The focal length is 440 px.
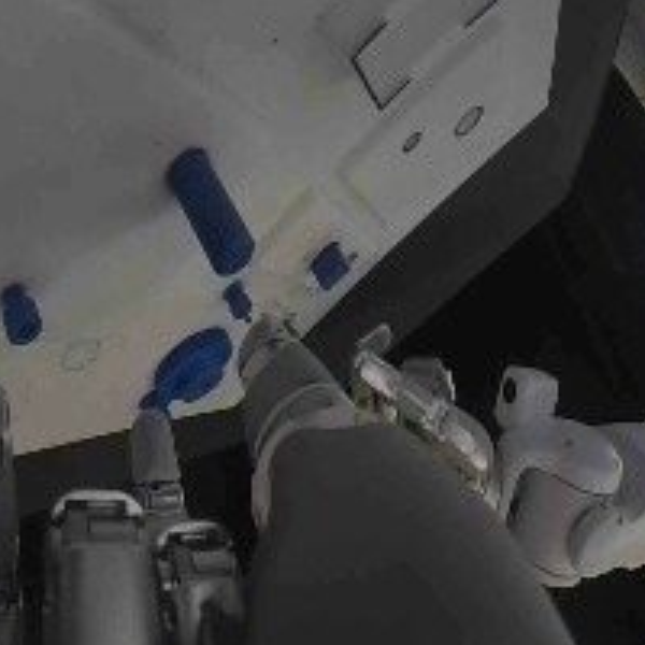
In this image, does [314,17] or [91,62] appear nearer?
[91,62]

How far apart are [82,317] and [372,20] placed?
154mm

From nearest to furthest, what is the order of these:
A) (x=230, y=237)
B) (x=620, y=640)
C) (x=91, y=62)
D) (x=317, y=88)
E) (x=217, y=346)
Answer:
(x=91, y=62) → (x=230, y=237) → (x=317, y=88) → (x=217, y=346) → (x=620, y=640)

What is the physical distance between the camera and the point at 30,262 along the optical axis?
0.438ft

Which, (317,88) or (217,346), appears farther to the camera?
(217,346)

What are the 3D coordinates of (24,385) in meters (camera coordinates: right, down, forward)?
(-0.157, 0.018, 0.195)

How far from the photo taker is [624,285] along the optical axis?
48.69 inches

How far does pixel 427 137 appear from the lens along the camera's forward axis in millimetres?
269

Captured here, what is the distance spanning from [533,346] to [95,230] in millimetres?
1370

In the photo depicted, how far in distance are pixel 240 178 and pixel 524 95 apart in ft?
0.76

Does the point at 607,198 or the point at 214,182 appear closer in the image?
the point at 214,182

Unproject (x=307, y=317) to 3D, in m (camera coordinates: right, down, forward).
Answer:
(-0.013, -0.004, 0.405)

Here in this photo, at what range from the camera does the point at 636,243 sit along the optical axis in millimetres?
1221

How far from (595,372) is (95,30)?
1.49 metres

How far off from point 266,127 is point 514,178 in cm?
36.0

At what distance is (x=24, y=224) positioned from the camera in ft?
0.40

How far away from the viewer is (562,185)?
0.61 meters

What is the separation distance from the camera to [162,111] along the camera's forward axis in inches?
5.27

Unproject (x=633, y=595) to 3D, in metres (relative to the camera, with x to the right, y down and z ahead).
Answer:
(0.980, 0.578, 1.024)

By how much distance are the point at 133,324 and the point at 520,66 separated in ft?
0.90

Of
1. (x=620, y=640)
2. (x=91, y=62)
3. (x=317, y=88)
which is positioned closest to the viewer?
(x=91, y=62)

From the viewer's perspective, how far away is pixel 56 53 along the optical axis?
0.10 metres

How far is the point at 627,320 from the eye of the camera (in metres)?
1.23
